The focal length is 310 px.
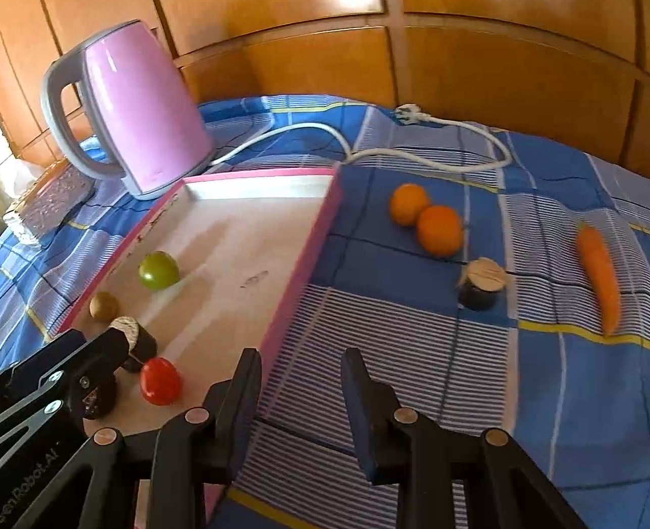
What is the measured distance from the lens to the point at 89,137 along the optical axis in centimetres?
62.4

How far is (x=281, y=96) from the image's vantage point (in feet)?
1.417

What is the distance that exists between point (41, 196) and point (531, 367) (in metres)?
0.667

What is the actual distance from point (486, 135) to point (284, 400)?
370 millimetres

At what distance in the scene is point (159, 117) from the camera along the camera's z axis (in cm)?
30.8

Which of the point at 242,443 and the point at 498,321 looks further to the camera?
the point at 498,321

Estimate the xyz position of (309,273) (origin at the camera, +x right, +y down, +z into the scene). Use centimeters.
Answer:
(-1.1, 0.6, 22.0)

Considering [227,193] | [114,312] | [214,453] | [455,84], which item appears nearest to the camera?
[214,453]

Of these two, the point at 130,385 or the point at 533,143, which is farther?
the point at 533,143

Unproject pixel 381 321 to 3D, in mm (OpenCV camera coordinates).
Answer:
(37, 37, 198)

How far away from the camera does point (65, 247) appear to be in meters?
0.352

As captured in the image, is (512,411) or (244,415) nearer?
(244,415)

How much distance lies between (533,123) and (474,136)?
0.423 ft

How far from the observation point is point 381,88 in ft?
1.302

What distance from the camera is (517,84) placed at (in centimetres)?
31.4

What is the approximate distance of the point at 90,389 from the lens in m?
0.092

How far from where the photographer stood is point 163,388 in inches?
6.09

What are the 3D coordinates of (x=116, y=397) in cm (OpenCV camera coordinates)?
(-14.7, 9.4, 16.9)

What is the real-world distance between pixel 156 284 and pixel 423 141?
32.1 centimetres

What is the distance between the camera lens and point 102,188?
45.5 centimetres

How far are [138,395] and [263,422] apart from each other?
0.308 ft

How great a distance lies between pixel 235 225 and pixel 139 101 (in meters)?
0.206

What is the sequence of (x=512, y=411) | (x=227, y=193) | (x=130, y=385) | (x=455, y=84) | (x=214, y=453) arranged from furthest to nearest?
(x=455, y=84), (x=227, y=193), (x=130, y=385), (x=512, y=411), (x=214, y=453)
